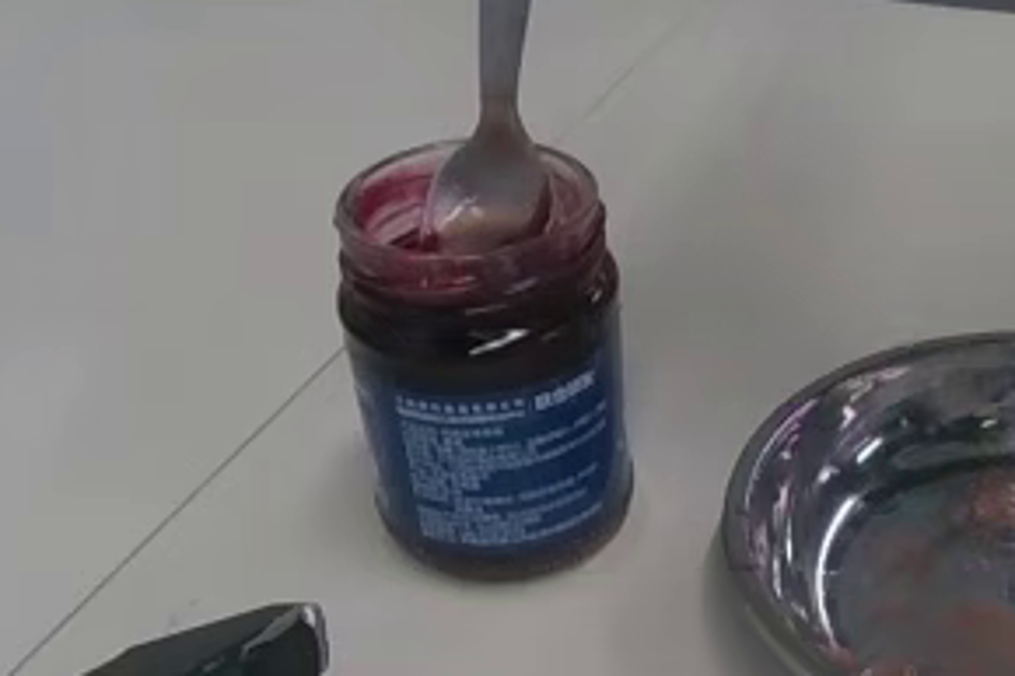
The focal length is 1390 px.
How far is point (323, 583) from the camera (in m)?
0.30
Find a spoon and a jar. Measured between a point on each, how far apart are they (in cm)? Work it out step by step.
Spoon: pixel (491, 190), depth ~ 27.4 cm
Jar: pixel (484, 355), depth ~ 26.9 cm
Gap across the image ~ 3.3 cm
Depth gap = 27.4 - 26.9 = 0.5 cm
Total distance = sqrt(gap across the image**2 + depth gap**2) = sqrt(3.3**2 + 0.5**2) = 3.3 cm
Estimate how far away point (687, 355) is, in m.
0.37
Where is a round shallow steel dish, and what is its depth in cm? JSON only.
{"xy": [943, 513], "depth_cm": 31.0}
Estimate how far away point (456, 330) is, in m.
0.27
